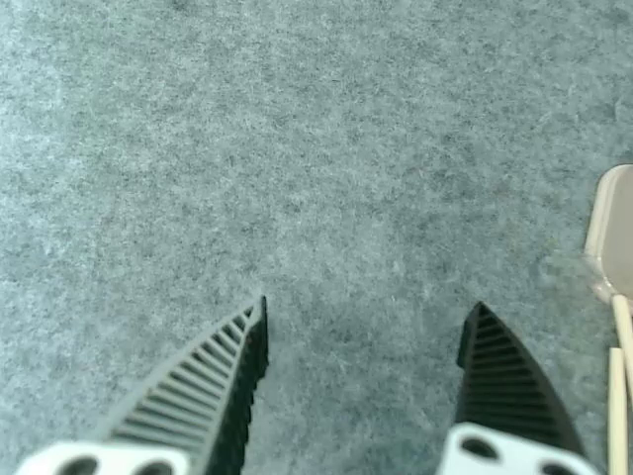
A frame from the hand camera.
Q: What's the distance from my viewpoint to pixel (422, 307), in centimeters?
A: 19.4 centimeters
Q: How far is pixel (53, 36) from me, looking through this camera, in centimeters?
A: 21.6 centimeters
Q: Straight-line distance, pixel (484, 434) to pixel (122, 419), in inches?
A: 2.6 inches
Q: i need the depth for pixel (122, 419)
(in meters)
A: 0.085 meters
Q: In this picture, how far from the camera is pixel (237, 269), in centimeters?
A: 19.0 centimeters
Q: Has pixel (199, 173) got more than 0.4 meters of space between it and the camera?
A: no
